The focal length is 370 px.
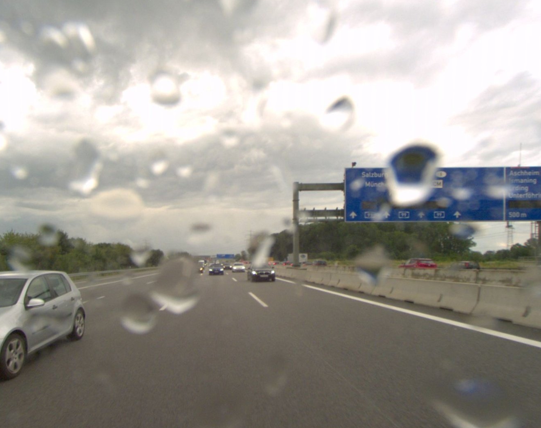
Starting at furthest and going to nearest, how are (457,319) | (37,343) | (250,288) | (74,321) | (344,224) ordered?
1. (344,224)
2. (250,288)
3. (457,319)
4. (74,321)
5. (37,343)

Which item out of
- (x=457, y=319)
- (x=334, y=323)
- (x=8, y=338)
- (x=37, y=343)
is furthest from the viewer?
(x=457, y=319)

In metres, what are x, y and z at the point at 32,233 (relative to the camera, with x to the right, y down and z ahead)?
(-36.82, 2.86, 52.44)

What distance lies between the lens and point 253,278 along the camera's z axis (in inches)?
1187

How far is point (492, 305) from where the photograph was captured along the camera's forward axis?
959cm

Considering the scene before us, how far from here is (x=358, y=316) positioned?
429 inches

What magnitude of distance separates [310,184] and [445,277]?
24.5 meters

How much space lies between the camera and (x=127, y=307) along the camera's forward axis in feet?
43.6

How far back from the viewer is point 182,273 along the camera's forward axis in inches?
1468

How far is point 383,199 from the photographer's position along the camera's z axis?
41473mm

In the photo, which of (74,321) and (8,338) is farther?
(74,321)

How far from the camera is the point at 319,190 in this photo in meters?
42.8

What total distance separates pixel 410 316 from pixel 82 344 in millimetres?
8458

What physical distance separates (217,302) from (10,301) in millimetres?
8859

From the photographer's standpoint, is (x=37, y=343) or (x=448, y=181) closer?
(x=37, y=343)

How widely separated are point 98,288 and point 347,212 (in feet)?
86.5

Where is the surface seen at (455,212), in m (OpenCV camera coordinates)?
(18.65, 0.19, 42.45)

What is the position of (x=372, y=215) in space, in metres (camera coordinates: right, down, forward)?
(10.13, 0.37, 41.11)

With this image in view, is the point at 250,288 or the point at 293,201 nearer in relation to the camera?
the point at 250,288

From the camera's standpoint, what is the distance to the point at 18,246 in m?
48.8

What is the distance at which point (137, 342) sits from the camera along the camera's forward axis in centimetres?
719

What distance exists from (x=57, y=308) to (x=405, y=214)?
1563 inches

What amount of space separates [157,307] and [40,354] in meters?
8.17
